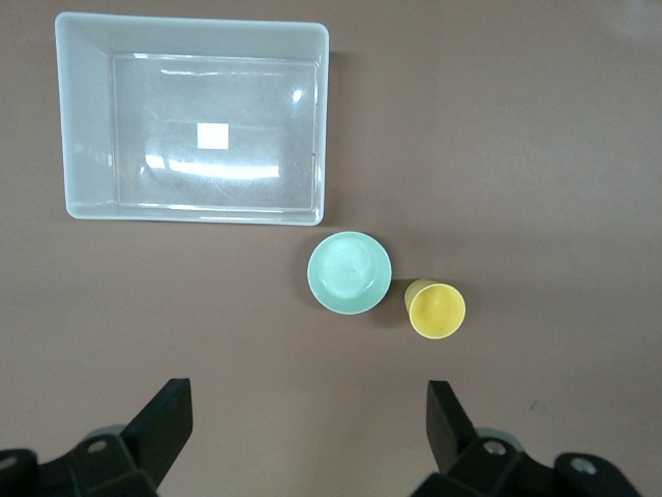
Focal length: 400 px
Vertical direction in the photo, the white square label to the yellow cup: down.
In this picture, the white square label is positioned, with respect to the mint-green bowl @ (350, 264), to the left.
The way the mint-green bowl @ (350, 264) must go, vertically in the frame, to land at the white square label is up.
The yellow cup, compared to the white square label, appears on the right side in the image.
